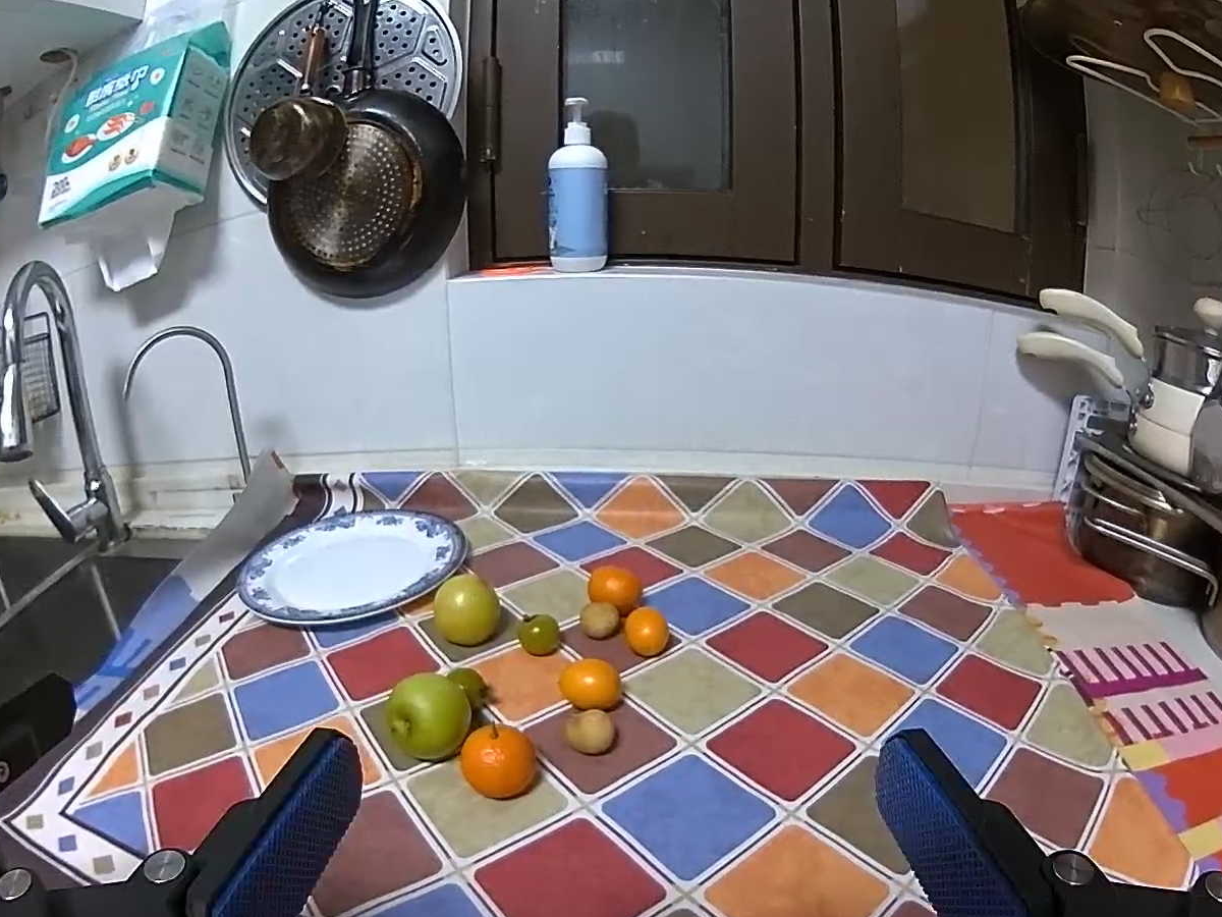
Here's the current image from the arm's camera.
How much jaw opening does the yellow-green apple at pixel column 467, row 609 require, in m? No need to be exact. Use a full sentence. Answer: The yellow-green apple at pixel column 467, row 609 is roughly 0.05 meters across.
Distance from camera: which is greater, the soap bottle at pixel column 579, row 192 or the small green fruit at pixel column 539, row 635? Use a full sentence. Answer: Of the soap bottle at pixel column 579, row 192 and the small green fruit at pixel column 539, row 635, the camera is farther from the soap bottle.
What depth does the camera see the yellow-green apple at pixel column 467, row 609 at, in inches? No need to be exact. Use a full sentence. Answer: The range from the camera to the yellow-green apple at pixel column 467, row 609 is 17 inches.
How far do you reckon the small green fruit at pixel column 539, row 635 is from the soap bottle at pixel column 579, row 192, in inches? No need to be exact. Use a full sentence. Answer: A straight line from the small green fruit at pixel column 539, row 635 to the soap bottle at pixel column 579, row 192 would be 17 inches long.
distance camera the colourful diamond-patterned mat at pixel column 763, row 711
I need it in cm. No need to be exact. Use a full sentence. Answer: The colourful diamond-patterned mat at pixel column 763, row 711 appears at a camera distance of 38 centimeters.
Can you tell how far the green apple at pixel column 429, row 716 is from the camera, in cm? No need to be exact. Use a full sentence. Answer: The estimated depth of the green apple at pixel column 429, row 716 from the camera is 32 centimeters.
